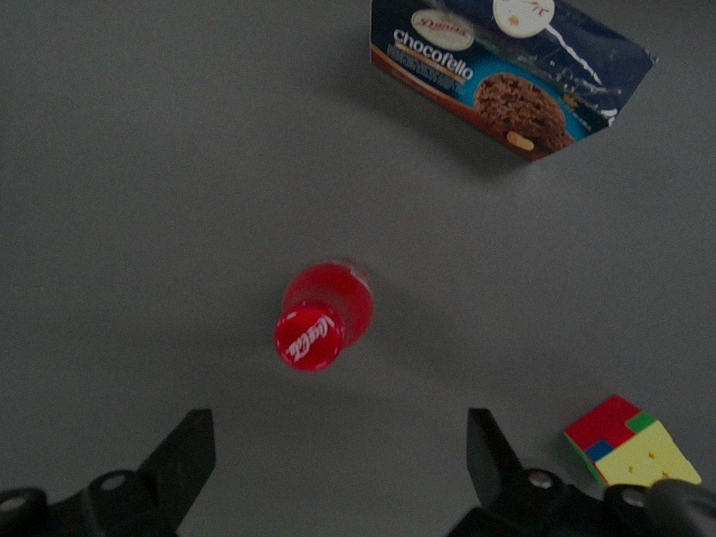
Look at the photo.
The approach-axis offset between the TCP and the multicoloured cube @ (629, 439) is 14.7 cm.
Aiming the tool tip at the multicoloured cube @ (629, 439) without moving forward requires 20.3 cm to the right and 9.1 cm down.
